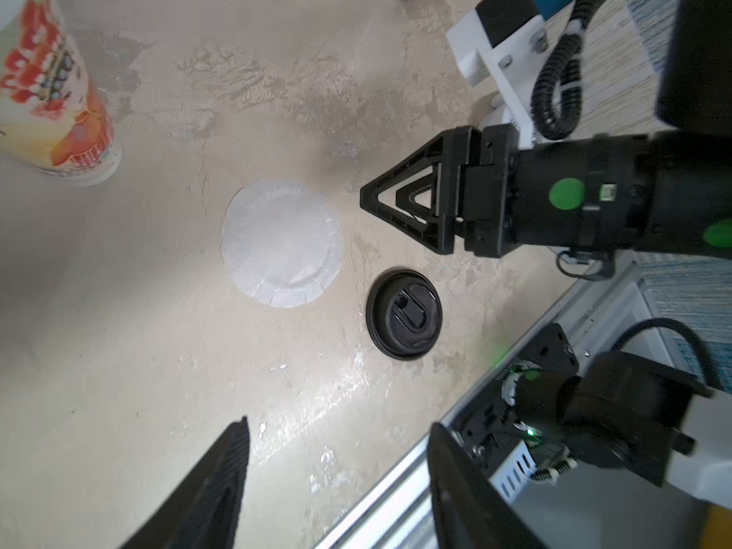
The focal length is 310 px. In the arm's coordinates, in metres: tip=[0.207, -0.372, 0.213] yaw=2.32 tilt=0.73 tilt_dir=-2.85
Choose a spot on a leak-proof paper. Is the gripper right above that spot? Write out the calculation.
Leak-proof paper: pixel (281, 243)
Where the gripper would land: (260, 365)
Offset right in the picture ~ 0.014 m
Offset up in the picture ~ 0.105 m
Picture right, in the arm's axes = (cos(yaw), sin(yaw)) = (cos(2.32), sin(2.32)) = (-0.681, 0.732)
Picture up, in the arm's axes = (-sin(yaw), cos(yaw)) = (-0.732, -0.681)
Move = offset right * picture right + offset up * picture up = 0.014 * (-0.681, 0.732) + 0.105 * (-0.732, -0.681) = (-0.086, -0.061) m
Target = tip + move = (0.207, -0.372) + (-0.086, -0.061) = (0.121, -0.433) m
Length of the move = sqrt((-0.086)**2 + (-0.061)**2) = 0.105 m
Lined up (within 0.02 m)? 0.105 >= 0.02, so no
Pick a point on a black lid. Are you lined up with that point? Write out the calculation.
Black lid: pixel (405, 314)
Where the gripper would land: (260, 365)
Offset right in the picture ~ 0.141 m
Offset up in the picture ~ 0.043 m
Picture right, in the arm's axes = (cos(yaw), sin(yaw)) = (cos(2.32), sin(2.32)) = (-0.681, 0.732)
Picture up, in the arm's axes = (-sin(yaw), cos(yaw)) = (-0.732, -0.681)
Move = offset right * picture right + offset up * picture up = 0.141 * (-0.681, 0.732) + 0.043 * (-0.732, -0.681) = (-0.127, 0.074) m
Target = tip + move = (0.207, -0.372) + (-0.127, 0.074) = (0.080, -0.298) m
Length of the move = sqrt((-0.127)**2 + 0.074**2) = 0.147 m
Lined up (within 0.02 m)? 0.147 >= 0.02, so no
